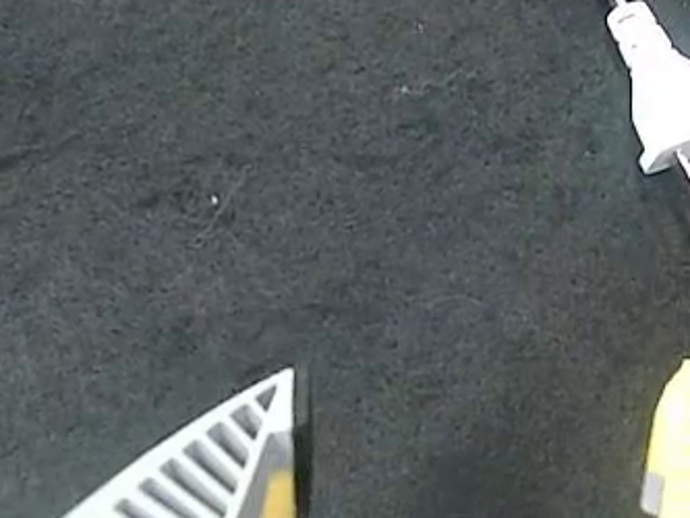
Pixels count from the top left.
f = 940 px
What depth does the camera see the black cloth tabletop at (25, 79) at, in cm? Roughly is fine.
21 cm
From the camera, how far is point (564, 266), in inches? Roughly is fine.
8 in
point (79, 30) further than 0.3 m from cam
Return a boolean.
false
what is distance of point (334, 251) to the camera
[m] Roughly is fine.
0.20 m
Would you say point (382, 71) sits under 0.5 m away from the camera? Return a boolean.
true
